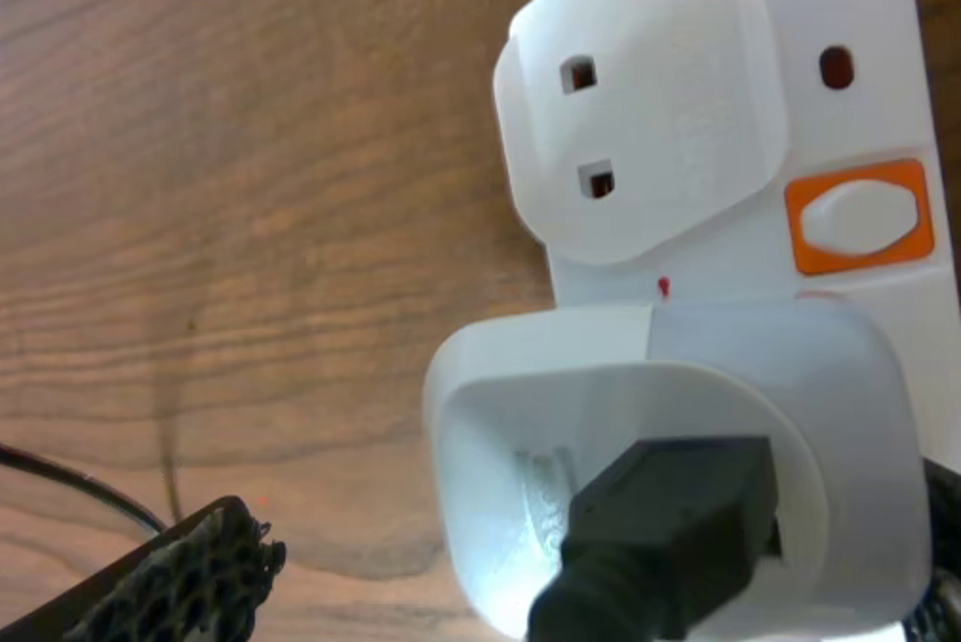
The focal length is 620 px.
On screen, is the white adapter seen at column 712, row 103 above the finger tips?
yes
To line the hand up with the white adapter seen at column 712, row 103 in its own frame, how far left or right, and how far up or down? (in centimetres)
right 2.6 centimetres / up 6.0 centimetres
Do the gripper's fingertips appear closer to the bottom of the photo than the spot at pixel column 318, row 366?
yes
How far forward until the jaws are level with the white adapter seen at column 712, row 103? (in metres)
0.029 metres
